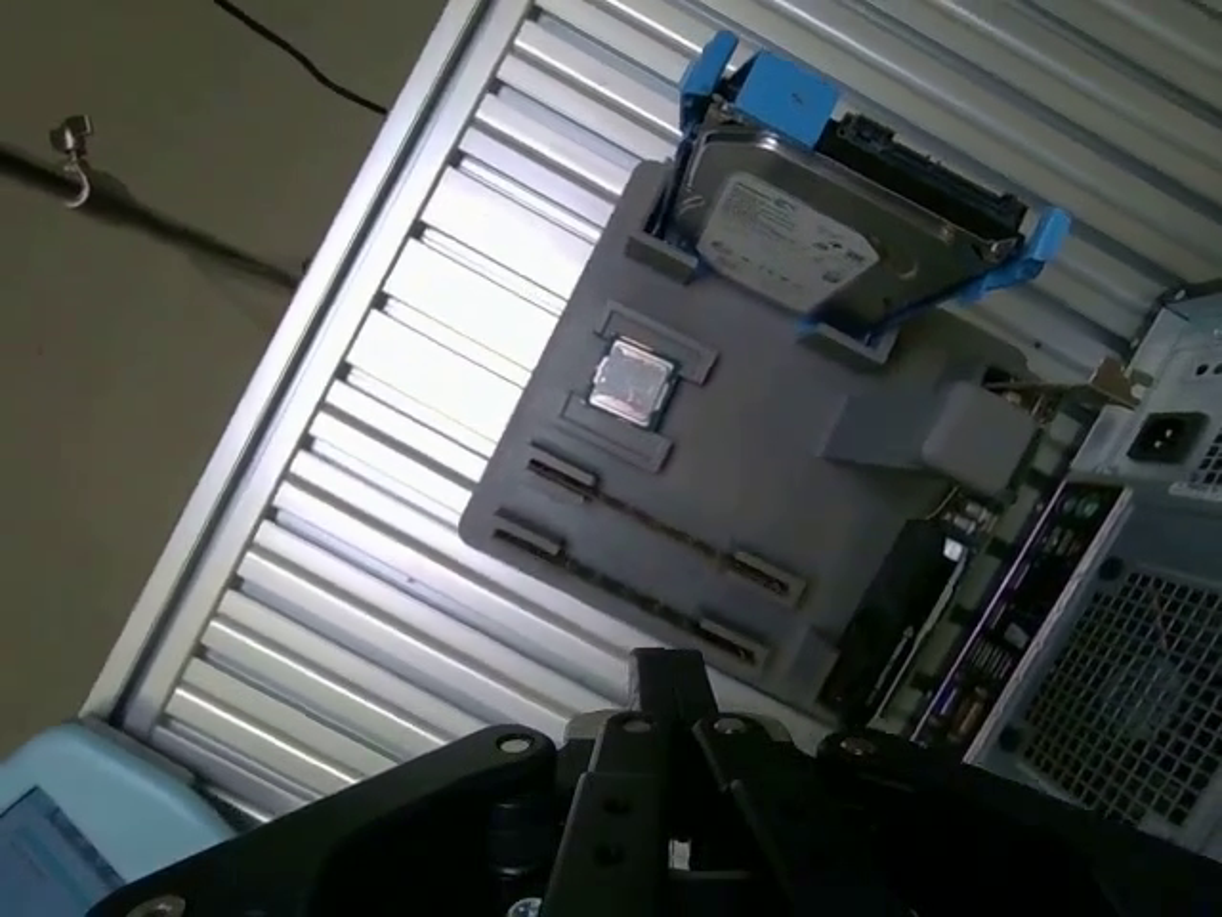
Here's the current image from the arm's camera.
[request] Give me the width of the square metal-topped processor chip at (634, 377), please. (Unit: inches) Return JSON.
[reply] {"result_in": 1.3}
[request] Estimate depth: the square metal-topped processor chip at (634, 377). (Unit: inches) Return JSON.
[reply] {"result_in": 14.0}
